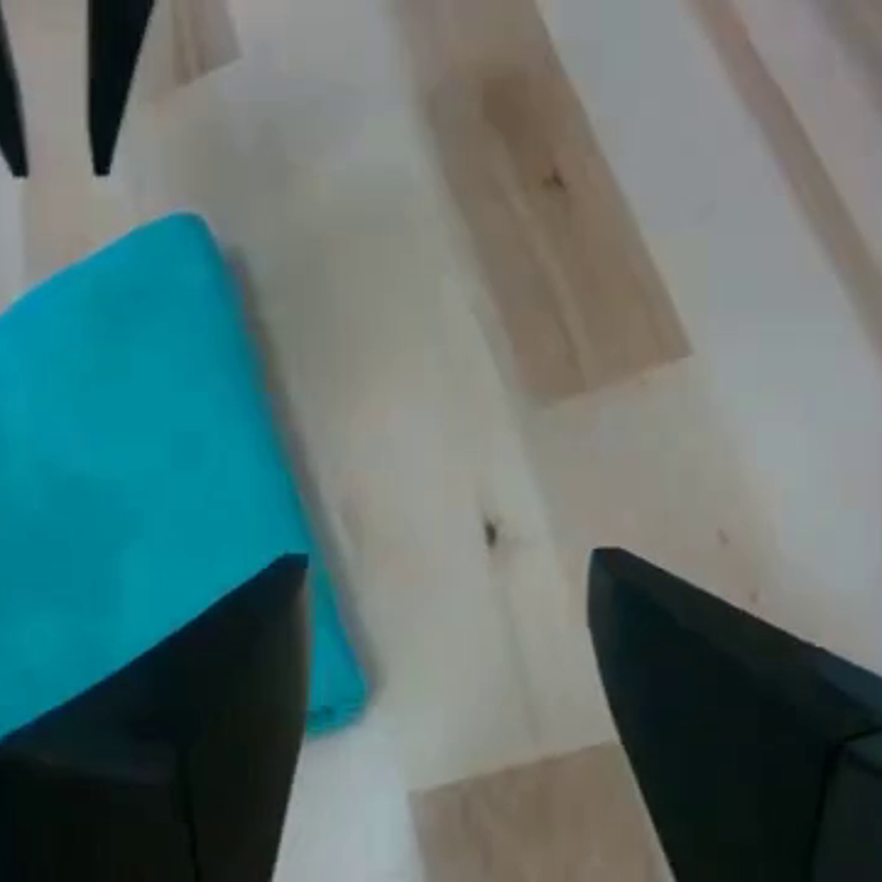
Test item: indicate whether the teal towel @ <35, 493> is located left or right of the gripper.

The teal towel @ <35, 493>? left.

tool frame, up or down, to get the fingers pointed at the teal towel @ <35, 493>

You'd move down.

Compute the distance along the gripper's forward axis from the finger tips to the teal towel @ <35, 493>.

0.092 m along the approach axis.

